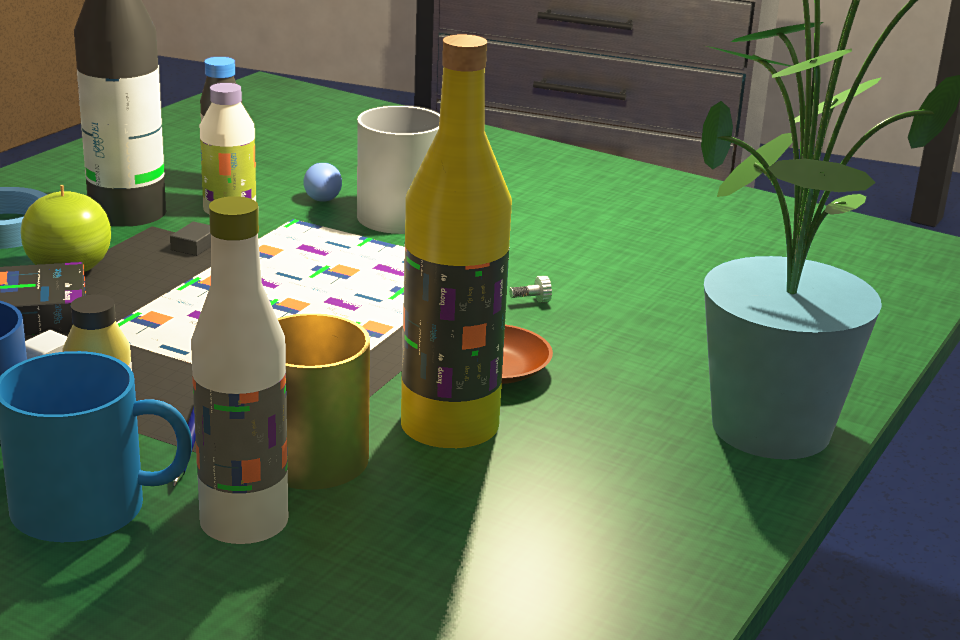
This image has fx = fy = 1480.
What's the camera's distance to the block seen at [191, 239]?
A. 1.39m
B. 2.13m
C. 0.90m
Answer: A.
So how far away from us is the bolt in this picture?
A. 1.32m
B. 1.93m
Answer: A.
Let me know whether the bottle seen at [456, 267] exceeds 0.1m in width.
A. Yes
B. No
Answer: B.
What's the overall length of the bottle seen at [456, 267]?
A. 0.10m
B. 0.17m
C. 0.31m
D. 0.06m
Answer: C.
Let me know the depth of the bottle seen at [456, 267].
A. 1.04m
B. 2.88m
C. 2.05m
D. 1.46m
Answer: A.
